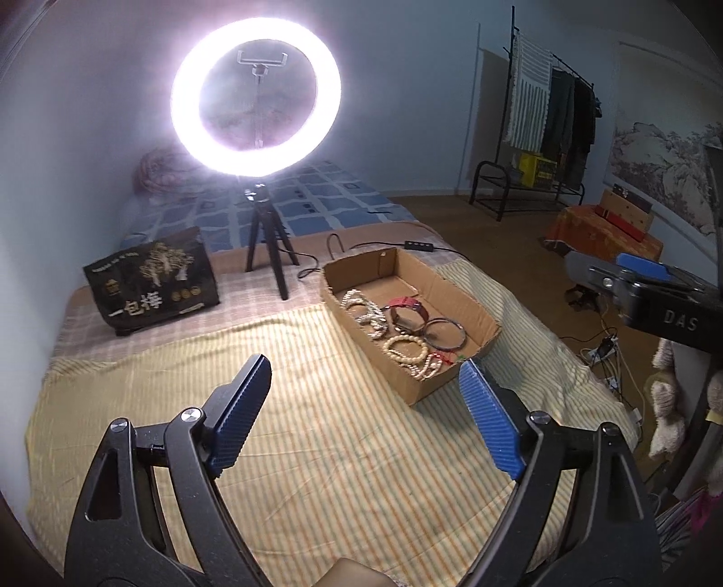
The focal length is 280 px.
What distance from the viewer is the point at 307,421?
0.986 feet

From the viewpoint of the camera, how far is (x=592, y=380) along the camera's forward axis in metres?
0.342

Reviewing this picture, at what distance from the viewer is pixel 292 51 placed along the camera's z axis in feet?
0.950

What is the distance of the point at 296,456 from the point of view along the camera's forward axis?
0.262 m

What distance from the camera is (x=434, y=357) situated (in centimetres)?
38.2

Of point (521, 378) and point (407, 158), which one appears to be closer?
point (521, 378)

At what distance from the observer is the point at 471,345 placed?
0.403 m

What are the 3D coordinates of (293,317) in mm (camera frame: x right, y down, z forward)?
(-112, 52, 440)

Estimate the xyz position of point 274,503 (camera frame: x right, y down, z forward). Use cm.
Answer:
(-9.1, 22.8, 21.4)

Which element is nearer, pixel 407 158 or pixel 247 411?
pixel 247 411

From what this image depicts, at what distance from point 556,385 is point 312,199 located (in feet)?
3.017

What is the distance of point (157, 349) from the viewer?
0.351m

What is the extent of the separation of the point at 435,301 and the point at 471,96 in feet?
6.901

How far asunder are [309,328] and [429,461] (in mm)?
263

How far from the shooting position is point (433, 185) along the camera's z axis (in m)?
2.101

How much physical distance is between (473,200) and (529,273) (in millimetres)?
1049

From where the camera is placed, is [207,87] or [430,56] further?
[430,56]

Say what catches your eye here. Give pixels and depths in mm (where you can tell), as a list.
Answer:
- tripod (255,94): 323 mm
- dark bangle (443,333)
- red strap watch (407,308)
- black printed bag (151,279): 369 mm
- shallow cardboard box (456,302): 435 mm
